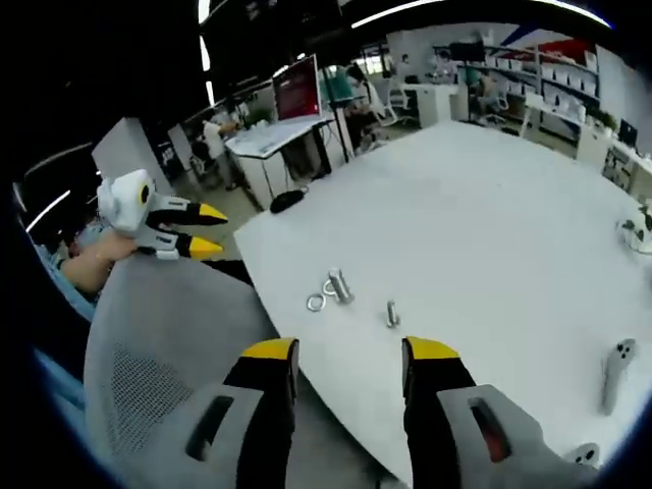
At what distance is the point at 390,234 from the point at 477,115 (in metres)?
4.208

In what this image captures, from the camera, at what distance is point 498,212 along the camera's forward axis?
1.282 ft

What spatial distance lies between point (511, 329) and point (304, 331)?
1.064 feet

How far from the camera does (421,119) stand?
296.8cm

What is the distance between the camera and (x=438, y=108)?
8.535 ft

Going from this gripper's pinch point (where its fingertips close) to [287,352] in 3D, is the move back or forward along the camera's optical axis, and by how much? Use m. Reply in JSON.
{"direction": "back", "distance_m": 0.038}

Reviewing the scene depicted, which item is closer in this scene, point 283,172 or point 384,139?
point 283,172

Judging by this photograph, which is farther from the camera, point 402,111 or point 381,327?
point 402,111

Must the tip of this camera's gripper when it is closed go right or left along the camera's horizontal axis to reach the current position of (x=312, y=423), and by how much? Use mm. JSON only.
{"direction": "left", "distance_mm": 50}

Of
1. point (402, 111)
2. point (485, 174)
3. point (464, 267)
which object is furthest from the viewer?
point (402, 111)

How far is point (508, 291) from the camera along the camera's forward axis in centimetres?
26.5

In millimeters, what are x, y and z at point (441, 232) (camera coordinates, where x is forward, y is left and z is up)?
(398, -201, 27)

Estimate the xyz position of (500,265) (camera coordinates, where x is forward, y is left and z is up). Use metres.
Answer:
(0.303, -0.281, -0.034)

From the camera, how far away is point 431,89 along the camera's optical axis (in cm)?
242.0

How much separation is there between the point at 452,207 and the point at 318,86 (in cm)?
56.8

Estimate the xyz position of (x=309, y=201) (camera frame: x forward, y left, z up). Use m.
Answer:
(0.624, 0.091, 0.133)

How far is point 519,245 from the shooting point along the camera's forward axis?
1.035 feet

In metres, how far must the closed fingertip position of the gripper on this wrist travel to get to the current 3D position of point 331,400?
0.186

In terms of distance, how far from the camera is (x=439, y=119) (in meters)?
2.727

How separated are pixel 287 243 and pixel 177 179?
520.2 cm

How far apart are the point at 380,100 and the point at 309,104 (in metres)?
2.255

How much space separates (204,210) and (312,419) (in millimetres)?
341

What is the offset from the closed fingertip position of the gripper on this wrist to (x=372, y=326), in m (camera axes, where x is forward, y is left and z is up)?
(0.175, -0.036, -0.064)

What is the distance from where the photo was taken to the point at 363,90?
6.794 feet

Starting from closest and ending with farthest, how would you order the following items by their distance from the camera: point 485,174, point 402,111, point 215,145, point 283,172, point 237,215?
point 485,174, point 283,172, point 237,215, point 215,145, point 402,111

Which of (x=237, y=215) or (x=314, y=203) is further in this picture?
(x=237, y=215)

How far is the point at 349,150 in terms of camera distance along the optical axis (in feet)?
7.896
